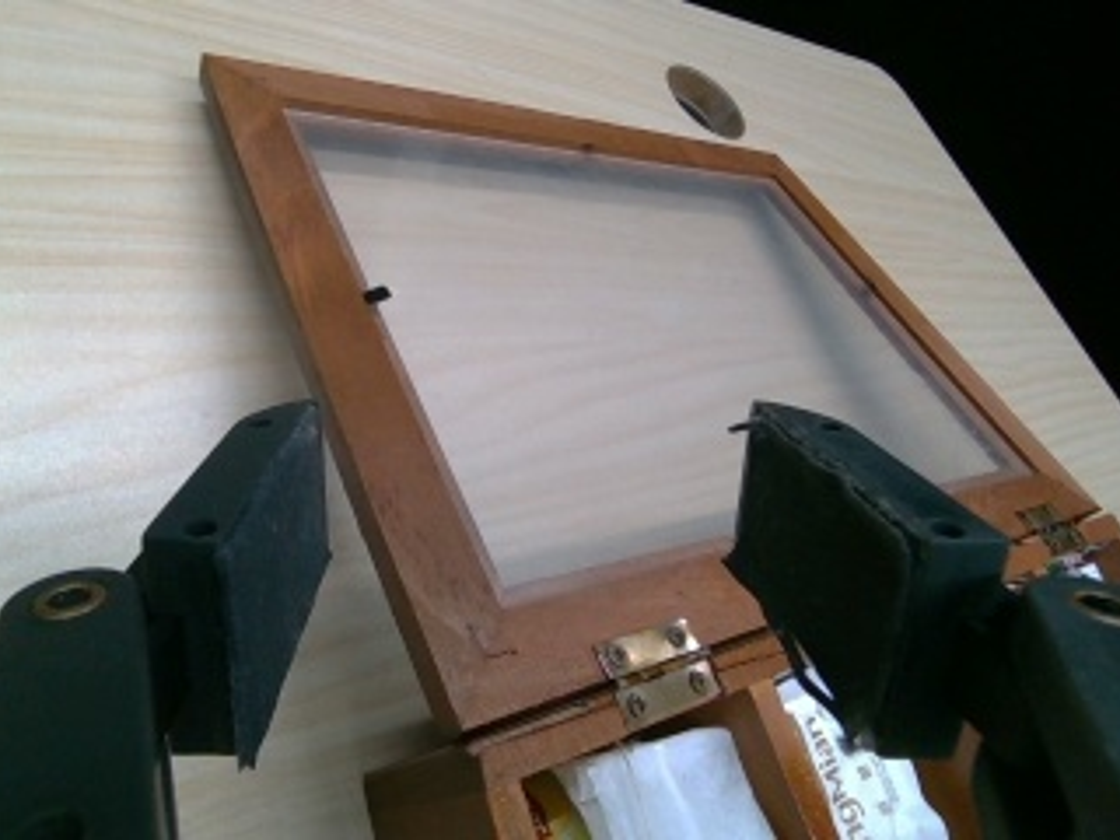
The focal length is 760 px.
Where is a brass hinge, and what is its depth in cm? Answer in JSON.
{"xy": [656, 659], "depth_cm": 14.3}
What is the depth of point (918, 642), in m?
0.070
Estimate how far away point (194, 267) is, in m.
0.196
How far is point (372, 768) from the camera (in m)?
0.158
